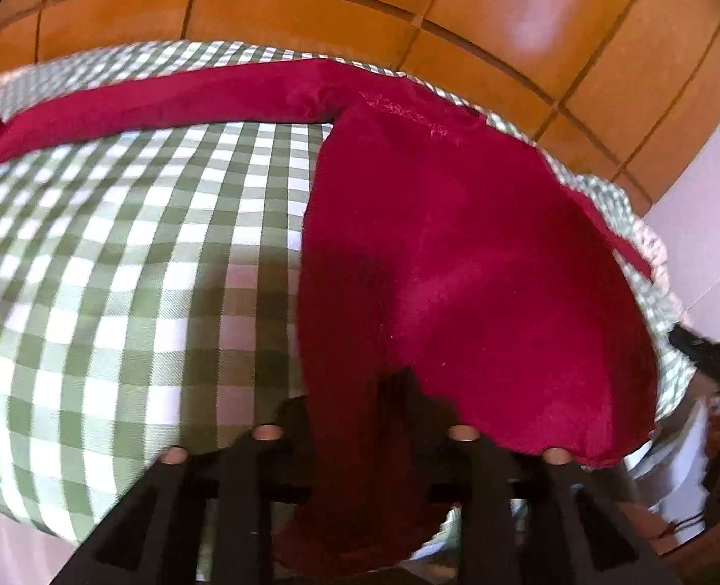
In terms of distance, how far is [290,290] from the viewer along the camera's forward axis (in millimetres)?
136

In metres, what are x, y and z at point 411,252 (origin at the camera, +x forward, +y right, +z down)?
(0.161, 0.027, -0.021)

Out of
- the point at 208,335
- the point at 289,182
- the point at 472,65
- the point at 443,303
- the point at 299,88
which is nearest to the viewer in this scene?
the point at 208,335

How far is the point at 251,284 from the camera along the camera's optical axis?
131 millimetres

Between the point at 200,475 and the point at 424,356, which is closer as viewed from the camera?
the point at 200,475

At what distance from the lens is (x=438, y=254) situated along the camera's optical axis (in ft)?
0.549

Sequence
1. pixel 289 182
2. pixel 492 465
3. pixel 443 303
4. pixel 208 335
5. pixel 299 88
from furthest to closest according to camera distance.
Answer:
pixel 299 88
pixel 289 182
pixel 443 303
pixel 208 335
pixel 492 465

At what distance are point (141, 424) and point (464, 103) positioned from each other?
0.642 m

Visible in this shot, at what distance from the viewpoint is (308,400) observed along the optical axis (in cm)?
9.9

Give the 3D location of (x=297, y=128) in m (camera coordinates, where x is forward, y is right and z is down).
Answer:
(0.235, -0.053, -0.140)

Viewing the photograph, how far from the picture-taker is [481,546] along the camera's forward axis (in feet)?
0.133

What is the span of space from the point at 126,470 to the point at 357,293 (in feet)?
0.390

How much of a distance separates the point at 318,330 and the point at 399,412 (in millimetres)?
46

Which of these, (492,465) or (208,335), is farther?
(208,335)

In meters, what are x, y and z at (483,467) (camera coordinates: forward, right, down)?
(0.062, 0.030, 0.042)

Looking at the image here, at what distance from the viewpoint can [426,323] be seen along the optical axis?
144 mm

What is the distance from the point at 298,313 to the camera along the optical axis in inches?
4.99

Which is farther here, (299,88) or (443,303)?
(299,88)

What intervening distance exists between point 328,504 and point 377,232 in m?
0.129

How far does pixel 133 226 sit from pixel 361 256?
119mm

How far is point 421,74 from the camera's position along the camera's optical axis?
0.469 meters

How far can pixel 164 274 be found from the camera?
11.7 cm

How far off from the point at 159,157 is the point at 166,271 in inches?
4.01
